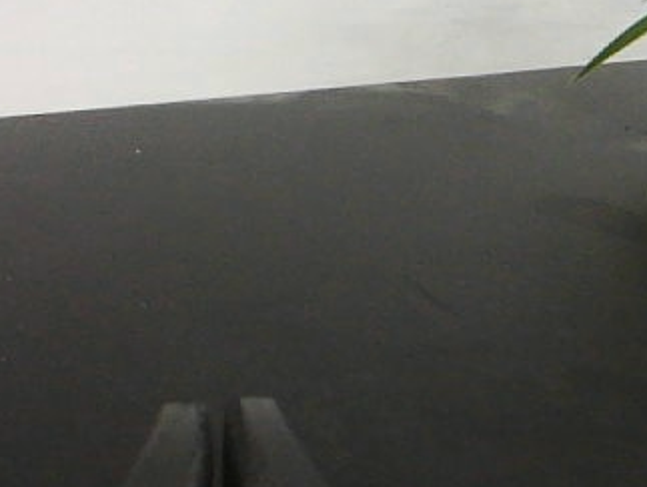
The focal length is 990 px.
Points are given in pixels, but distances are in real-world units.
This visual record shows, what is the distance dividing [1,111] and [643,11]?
98.6 centimetres

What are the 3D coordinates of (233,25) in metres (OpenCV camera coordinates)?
(-0.095, -0.233, 1.040)

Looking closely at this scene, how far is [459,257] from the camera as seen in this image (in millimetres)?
747

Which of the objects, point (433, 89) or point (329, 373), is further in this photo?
point (433, 89)

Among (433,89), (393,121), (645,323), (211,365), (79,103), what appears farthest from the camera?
(433,89)

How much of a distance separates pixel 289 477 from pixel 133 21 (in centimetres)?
91.4

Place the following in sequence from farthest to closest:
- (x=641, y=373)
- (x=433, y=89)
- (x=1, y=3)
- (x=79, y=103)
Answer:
1. (x=433, y=89)
2. (x=79, y=103)
3. (x=1, y=3)
4. (x=641, y=373)

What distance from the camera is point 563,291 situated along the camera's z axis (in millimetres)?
720

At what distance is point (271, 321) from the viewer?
61.3cm

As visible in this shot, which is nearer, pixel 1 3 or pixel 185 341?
pixel 185 341

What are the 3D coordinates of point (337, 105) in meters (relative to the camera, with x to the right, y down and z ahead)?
(0.015, -0.153, 1.093)

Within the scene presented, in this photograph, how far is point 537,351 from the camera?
630mm

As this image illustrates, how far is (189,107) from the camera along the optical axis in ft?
3.349

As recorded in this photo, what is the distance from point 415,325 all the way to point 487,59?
0.770 m

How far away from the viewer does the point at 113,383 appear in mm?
521

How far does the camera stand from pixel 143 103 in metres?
1.005

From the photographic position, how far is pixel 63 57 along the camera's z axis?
0.923m

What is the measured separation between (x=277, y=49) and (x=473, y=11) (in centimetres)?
31.0

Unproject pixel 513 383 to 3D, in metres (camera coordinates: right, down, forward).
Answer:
(0.109, 0.081, 0.588)

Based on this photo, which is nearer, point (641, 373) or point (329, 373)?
point (329, 373)

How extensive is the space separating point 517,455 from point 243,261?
0.800 feet

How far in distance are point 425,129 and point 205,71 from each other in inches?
9.50

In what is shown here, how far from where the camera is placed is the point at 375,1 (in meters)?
1.162
